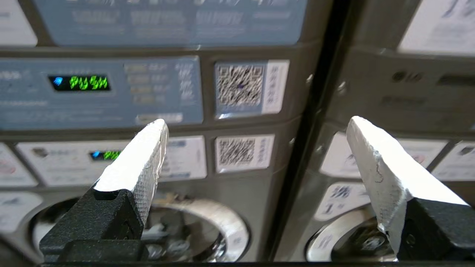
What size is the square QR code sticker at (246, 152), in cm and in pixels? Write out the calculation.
Real size ≈ 10.2 cm
Opposite edges: (216, 155), (271, 151)
Apparent size = sqrt((271 - 216)^2 + (155 - 151)^2) = 55 px
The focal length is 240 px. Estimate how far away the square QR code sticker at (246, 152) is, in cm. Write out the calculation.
Distance from the camera = focal length * real size / apparent size = 240 * 10.2 / 55 = 44.5 cm
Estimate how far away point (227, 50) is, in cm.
29.8
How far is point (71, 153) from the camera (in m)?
0.379
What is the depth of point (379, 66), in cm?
32.2
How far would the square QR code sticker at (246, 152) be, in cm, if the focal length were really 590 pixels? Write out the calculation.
Distance from the camera = focal length * real size / apparent size = 590 * 10.2 / 55 = 109.4 cm
